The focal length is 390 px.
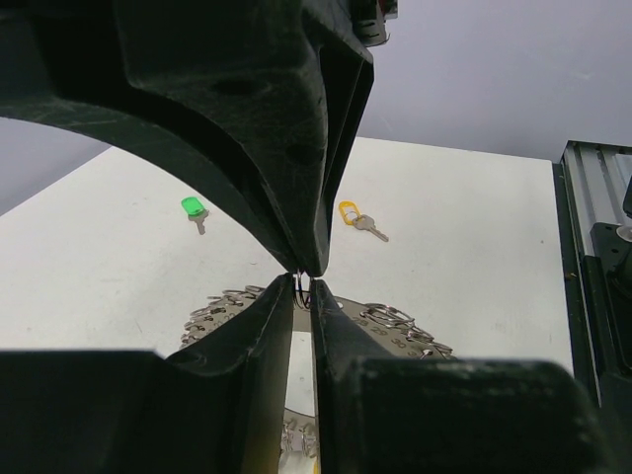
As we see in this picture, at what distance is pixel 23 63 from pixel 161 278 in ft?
1.302

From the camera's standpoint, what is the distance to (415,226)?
18.26 inches

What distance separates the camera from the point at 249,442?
67 millimetres

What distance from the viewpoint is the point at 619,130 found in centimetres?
54.9

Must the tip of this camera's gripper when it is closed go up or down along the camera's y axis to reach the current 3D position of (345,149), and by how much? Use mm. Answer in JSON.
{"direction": "up", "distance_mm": 51}

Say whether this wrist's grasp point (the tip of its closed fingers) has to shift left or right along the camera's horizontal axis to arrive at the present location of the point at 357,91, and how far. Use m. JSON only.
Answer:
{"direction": "right", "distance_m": 0.020}

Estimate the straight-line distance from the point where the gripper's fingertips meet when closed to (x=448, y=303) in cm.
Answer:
26.6

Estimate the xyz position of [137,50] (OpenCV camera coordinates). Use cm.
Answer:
(-2.2, -2.4, 4.9)

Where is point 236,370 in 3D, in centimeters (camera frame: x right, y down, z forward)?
(-1.3, 2.1, 6.3)

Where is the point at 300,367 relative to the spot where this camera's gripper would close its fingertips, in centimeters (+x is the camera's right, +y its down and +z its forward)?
(-0.6, 9.1, 18.2)

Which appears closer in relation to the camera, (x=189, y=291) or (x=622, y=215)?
(x=189, y=291)

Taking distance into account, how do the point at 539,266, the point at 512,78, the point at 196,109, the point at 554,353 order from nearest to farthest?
the point at 196,109
the point at 554,353
the point at 539,266
the point at 512,78

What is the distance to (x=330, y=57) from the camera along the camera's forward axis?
109 mm

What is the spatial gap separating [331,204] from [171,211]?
419mm

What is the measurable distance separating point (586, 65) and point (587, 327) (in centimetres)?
37.7

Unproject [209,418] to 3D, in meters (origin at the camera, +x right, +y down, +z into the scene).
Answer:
(-0.014, 0.023, 0.051)

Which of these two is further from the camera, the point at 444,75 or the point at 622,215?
the point at 444,75

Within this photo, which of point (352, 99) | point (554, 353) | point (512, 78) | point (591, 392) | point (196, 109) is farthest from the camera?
point (512, 78)

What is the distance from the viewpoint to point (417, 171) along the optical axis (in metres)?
0.557

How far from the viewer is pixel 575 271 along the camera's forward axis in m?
0.400

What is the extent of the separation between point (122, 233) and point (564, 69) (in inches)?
24.79

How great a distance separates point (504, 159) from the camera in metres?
0.566

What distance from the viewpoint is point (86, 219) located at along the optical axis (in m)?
0.516

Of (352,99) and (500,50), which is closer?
(352,99)

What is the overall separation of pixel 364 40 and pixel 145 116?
0.069 metres

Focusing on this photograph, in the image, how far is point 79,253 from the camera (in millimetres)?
464
